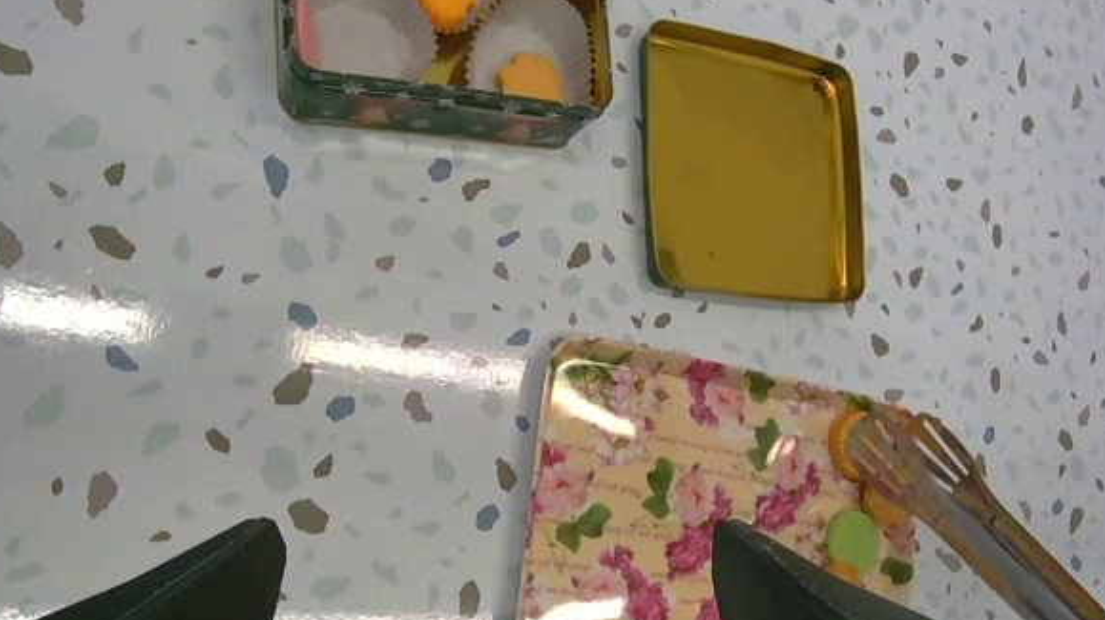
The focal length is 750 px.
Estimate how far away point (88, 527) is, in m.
0.338
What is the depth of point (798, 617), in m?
0.102
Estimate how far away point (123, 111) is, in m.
0.355
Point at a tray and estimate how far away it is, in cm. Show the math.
Pixel: (754, 184)
Opposite edges: (753, 41), (753, 296)
Size in the image = 296 - 41 = 255 px
Physical size ~ 17.7 cm
Distance = focal length * physical size / size in the image = 750 * 17.7 / 255 = 52.1 cm
